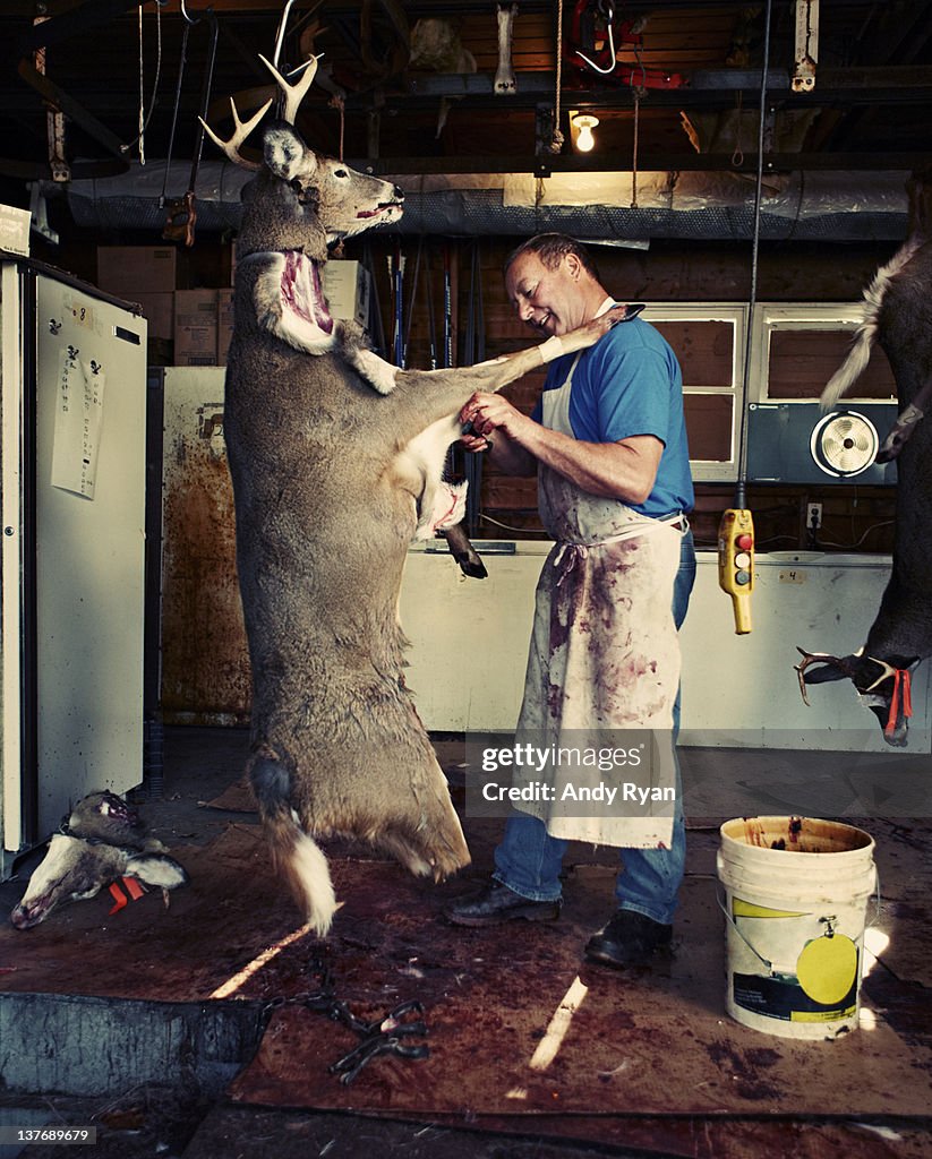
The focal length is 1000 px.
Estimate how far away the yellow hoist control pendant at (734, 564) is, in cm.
289.1
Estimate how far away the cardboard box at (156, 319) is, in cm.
627.7
